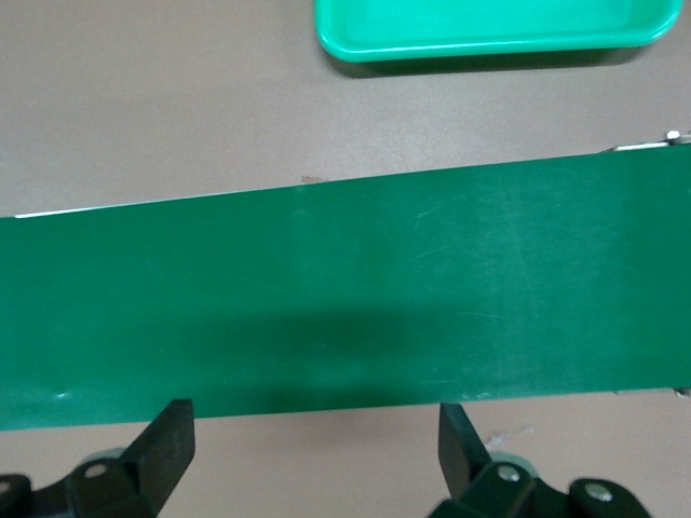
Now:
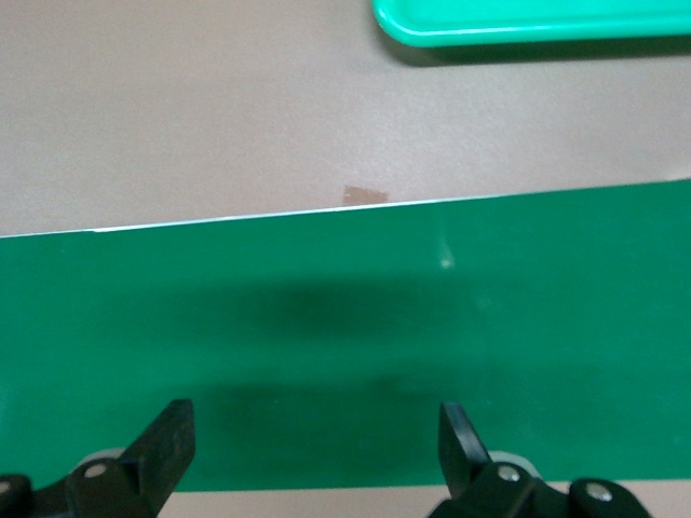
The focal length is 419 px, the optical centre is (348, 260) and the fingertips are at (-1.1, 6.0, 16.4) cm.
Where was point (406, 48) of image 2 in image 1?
[345, 63]
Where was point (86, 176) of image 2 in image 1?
[87, 171]
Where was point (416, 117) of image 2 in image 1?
[356, 118]
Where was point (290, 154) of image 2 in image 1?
[255, 150]
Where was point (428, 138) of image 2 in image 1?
[367, 135]
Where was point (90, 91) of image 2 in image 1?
[88, 101]
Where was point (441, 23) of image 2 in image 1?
[373, 42]
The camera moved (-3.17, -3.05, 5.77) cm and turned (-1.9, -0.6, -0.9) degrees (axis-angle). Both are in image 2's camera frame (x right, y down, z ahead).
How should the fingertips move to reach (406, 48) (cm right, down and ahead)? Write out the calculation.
Match in image 1: (345, 63)
Lens distortion: small
Without the rotation = (345, 63) rotated by (1.9, 0.6, 0.9) degrees = (353, 46)
Disparity in x = 353 - 406 = -53 px
Pixels from centre = 353 - 348 = 5 px
Depth = (focal length × move right - pixels from centre × move ahead) / disparity = (419 × (-3.17) - 5 × 5.77) / (-53) = (-1328.23 - 28.85) / (-53) = -1357.08 / (-53) = 25.6 cm
Right of the camera ≈ 3.6 cm
Down from the camera ≈ -13.1 cm
From the fingertips = (right, down, depth) - fingertips = (3.6, -13.1, 25.6) - (-1.1, 6.0, 16.4) = (4.7, -19.1, 9.2) cm
Between the fingers? no
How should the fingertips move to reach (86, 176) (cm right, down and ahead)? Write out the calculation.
Match in image 1: (87, 171)
Lens distortion: small
Without the rotation = (87, 171) rotated by (1.9, 0.6, 0.9) degrees = (93, 153)
Disparity in y = 153 - 176 = -23 px
Pixels from centre = 153 - 260 = -107 px
Depth = (focal length × move down - pixels from centre × move ahead) / disparity = (419 × (-3.05) - (-107) × 5.77) / (-23) = (-1277.95 - (-617.39)) / (-23) = -660.56 / (-23) = 28.7 cm
Right of the camera ≈ -18.1 cm
Down from the camera ≈ -5.9 cm
From the fingertips = (right, down, depth) - fingertips = (-18.1, -5.9, 28.7) - (-1.1, 6.0, 16.4) = (-17.0, -11.9, 12.3) cm
Between the fingers? no
